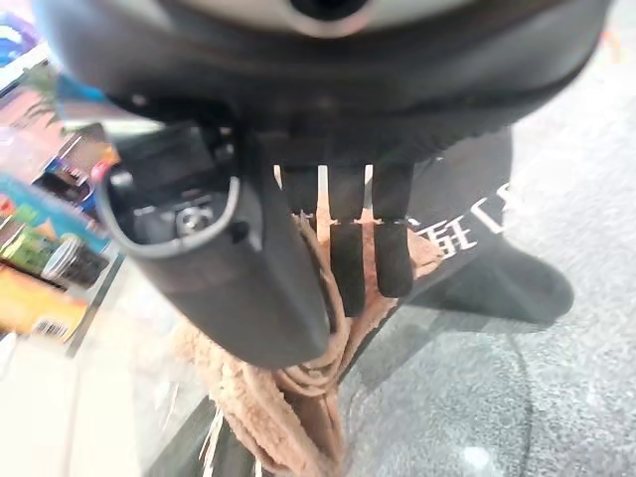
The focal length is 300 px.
Of the point at (551,395) and the point at (405,385), is the latter farther from the camera?
Yes.
Of the point at (42,238) and the point at (339,444), is the latter farther from the camera?
No.
Of the point at (221,262) and the point at (303,156), is the latter farther from the camera?
Yes.
What is the direct line distance between the point at (405,385) and the point at (221,262) in mm? No need to be exact. Spell it out.
Five hundred thirty-one millimetres.
Could you estimate how far the point at (396,152) is from the camera in mm? No need to be exact. Spell it out.
Seventy-five millimetres.
